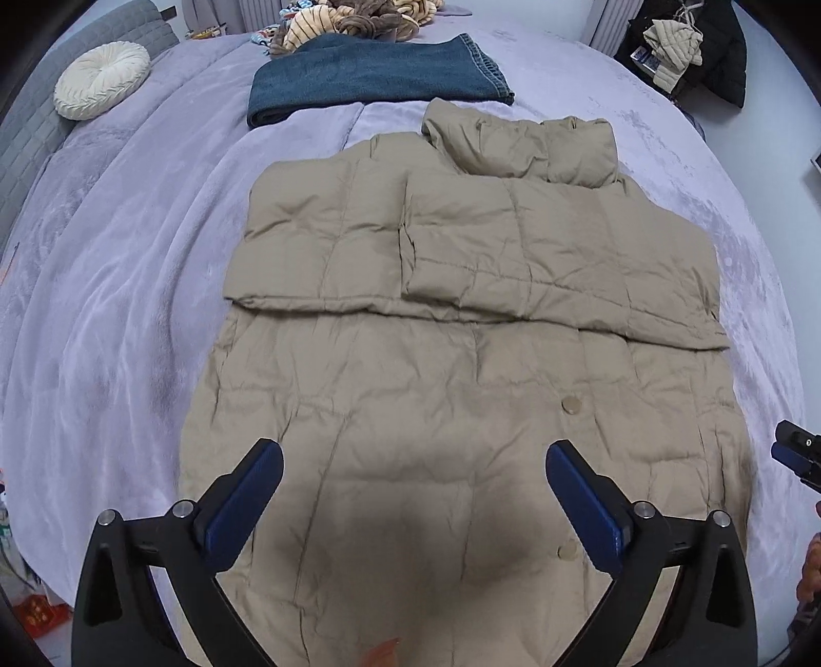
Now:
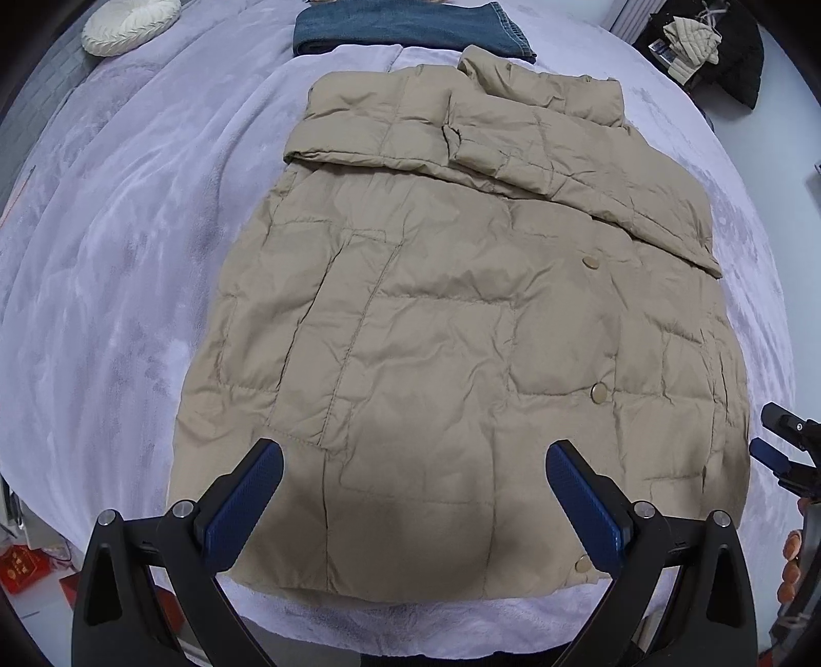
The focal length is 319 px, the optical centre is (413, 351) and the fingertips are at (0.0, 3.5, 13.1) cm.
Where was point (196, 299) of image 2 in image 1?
[166, 456]
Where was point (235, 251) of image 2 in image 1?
[190, 420]
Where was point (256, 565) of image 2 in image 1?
out of view
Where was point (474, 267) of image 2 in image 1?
[426, 453]
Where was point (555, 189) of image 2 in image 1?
[533, 305]
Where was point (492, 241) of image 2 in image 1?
[449, 413]
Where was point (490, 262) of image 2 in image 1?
[444, 444]
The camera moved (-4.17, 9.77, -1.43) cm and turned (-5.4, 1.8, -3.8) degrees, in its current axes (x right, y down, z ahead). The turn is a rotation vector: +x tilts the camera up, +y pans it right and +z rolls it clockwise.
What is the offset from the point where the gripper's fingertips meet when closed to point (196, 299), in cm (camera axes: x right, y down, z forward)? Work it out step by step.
Same point in image 1: (166, 456)
Lens distortion: too large to triangulate
Estimated depth ≈ 21.3 cm
Right of the camera ≈ -17.7 cm
Down from the camera ≈ -4.3 cm
From the fingertips = (right, down, depth) - fingertips = (-17.7, -4.3, 21.3) - (0.0, 3.5, 13.1) = (-17.7, -7.8, 8.2) cm
Between the fingers? no
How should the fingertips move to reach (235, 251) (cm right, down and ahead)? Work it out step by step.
Same point in image 1: (190, 420)
Lens distortion: too large to triangulate
Estimated depth ≈ 20.1 cm
Right of the camera ≈ -13.2 cm
Down from the camera ≈ -7.4 cm
From the fingertips = (right, down, depth) - fingertips = (-13.2, -7.4, 20.1) - (0.0, 3.5, 13.1) = (-13.2, -10.9, 7.0) cm
Between the fingers? no
